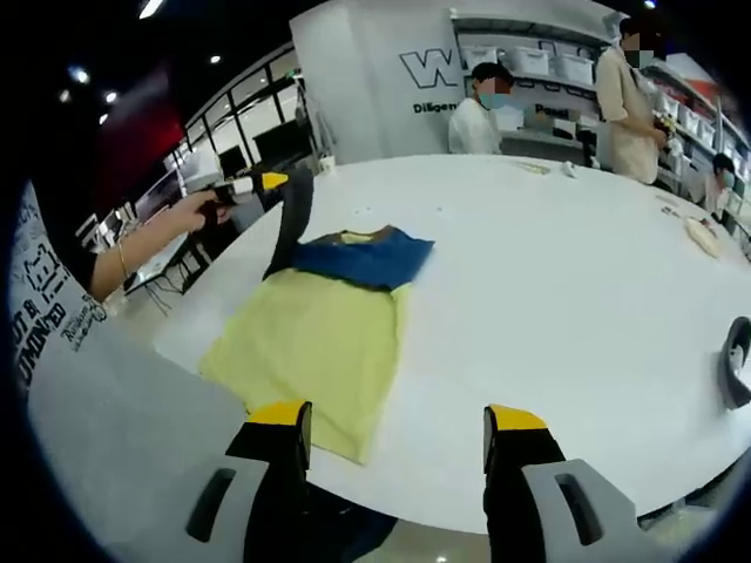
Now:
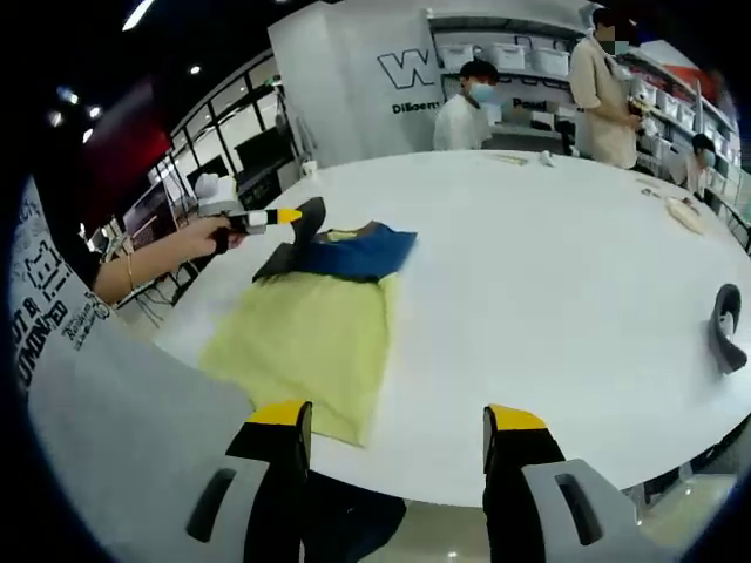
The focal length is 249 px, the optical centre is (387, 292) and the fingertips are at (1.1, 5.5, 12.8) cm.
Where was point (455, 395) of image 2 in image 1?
[460, 414]
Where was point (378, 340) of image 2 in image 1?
[386, 354]
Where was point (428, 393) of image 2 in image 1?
[433, 411]
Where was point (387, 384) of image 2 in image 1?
[393, 399]
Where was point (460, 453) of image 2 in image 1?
[461, 475]
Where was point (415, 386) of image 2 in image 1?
[420, 403]
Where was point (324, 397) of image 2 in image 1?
[326, 409]
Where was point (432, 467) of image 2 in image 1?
[432, 488]
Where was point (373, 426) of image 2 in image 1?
[375, 443]
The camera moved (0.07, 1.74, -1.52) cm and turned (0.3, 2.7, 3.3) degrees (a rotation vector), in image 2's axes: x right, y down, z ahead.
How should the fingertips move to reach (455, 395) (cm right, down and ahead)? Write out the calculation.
Match in image 1: (460, 414)
Lens distortion: too large to triangulate
Depth ≈ 25.1 cm
Right of the camera ≈ 7.6 cm
Down from the camera ≈ 11.4 cm
From the fingertips = (right, down, depth) − fingertips = (7.6, 11.4, 25.1) − (1.1, 5.5, 12.8) = (6.5, 5.9, 12.3) cm
Between the fingers? no
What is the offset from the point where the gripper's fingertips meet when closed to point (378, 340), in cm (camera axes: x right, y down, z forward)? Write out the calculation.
Match in image 1: (386, 354)
Lens distortion: small
Without the rotation = (386, 354) rotated by (-0.3, -2.7, -3.3) degrees = (378, 356)
Disparity in y = 356 − 340 = 16 px
Pixels from centre = 356 − 292 = 64 px
Depth = (focal length × move down − pixels from centre × move ahead) / disparity = (249 × 1.74 − 64 × (-1.52)) / 16 = (433.26 − (-97.28)) / 16 = 530.54 / 16 = 33.2 cm
Right of the camera = (x − centre x) × depth / focal length = (378 − 387) × 33.2 / 249 = -1.2 cm
Down from the camera = (y − centre y) × depth / focal length = (340 − 292) × 33.2 / 249 = 6.4 cm
From the fingertips = (right, down, depth) − fingertips = (-1.2, 6.4, 33.2) − (1.1, 5.5, 12.8) = (-2.3, 0.9, 20.4) cm
Between the fingers? no
